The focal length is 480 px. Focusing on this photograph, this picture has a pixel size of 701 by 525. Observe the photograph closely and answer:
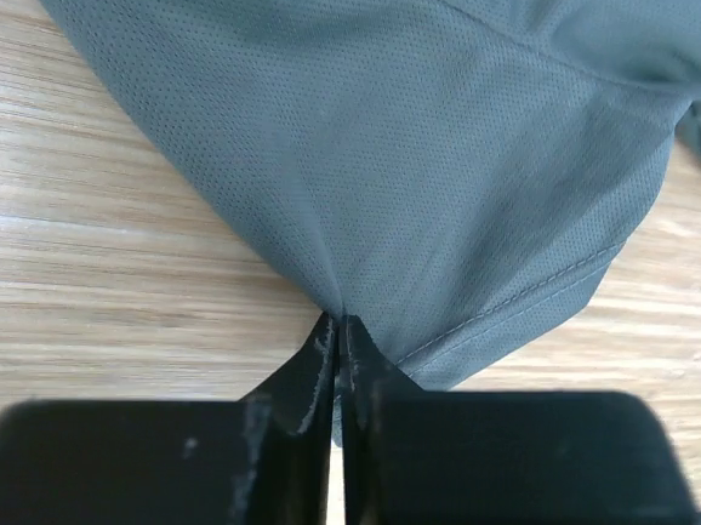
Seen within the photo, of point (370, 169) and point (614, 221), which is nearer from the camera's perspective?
point (370, 169)

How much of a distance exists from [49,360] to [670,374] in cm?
25.3

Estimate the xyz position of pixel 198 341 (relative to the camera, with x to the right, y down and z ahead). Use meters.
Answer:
(-0.045, 0.023, 0.140)

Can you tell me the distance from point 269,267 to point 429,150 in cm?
5.9

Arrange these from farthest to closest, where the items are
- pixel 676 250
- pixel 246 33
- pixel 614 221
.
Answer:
pixel 676 250, pixel 614 221, pixel 246 33

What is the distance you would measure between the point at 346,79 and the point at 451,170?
0.04 metres

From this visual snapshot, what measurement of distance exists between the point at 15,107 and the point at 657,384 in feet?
0.87

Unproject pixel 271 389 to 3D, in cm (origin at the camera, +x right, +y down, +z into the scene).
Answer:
(-1.5, 2.3, 8.7)

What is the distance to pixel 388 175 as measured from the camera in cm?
14.2

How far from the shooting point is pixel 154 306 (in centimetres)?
13.2

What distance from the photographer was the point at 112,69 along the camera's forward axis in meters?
0.11

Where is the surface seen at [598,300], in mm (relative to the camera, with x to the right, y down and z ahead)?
(99, 15, 188)

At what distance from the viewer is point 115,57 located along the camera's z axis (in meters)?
0.11

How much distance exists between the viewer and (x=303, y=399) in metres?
0.08

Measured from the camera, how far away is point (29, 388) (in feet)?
0.42

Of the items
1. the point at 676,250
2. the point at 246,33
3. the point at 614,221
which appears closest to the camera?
the point at 246,33

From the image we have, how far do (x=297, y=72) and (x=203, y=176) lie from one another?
3.6cm

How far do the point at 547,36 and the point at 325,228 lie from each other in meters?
0.09

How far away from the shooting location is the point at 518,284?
16.6 cm

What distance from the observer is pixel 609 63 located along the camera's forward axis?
151 mm

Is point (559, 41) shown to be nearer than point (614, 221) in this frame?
Yes

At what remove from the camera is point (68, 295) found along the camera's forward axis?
0.12 metres
